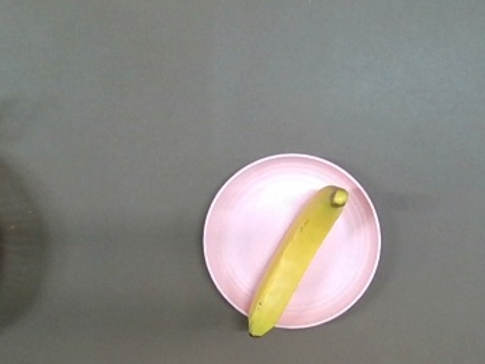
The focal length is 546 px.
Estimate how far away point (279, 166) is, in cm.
59.9
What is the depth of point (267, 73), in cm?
59.2
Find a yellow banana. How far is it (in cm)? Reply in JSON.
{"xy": [296, 263], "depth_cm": 58.0}
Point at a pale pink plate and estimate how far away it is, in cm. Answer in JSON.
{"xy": [236, 226], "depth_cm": 62.2}
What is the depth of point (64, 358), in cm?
66.5
